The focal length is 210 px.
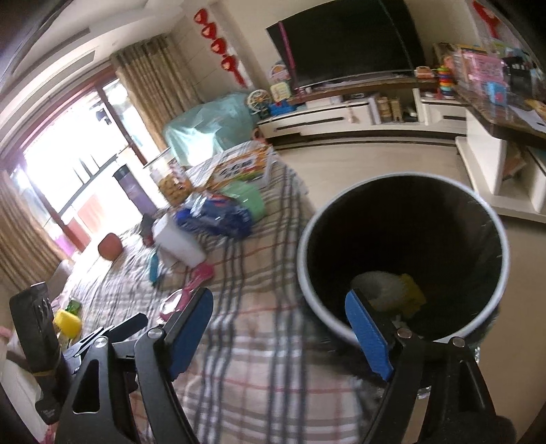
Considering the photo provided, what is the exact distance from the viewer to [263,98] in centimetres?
178.6

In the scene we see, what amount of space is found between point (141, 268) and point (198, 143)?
188.4 centimetres

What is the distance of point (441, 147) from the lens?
1008mm

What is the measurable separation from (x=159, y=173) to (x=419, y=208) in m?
0.57

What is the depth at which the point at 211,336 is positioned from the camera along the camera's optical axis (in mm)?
194

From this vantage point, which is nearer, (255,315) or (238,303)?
(255,315)

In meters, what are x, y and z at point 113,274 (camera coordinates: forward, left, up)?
(0.423, 0.432, -0.106)

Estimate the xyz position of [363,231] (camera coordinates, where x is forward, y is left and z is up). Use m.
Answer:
(0.245, -0.107, 0.004)

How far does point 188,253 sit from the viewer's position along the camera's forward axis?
0.27 meters

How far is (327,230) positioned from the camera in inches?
8.82

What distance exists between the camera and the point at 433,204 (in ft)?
0.65

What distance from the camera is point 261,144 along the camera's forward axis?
649 millimetres

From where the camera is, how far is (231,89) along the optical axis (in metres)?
2.06

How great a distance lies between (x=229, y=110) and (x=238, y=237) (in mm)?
2057

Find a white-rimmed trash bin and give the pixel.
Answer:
[491,219]

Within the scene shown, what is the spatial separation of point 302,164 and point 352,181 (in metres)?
0.52

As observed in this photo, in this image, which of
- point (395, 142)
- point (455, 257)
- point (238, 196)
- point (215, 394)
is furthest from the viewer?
point (395, 142)

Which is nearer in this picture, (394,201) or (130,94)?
(394,201)
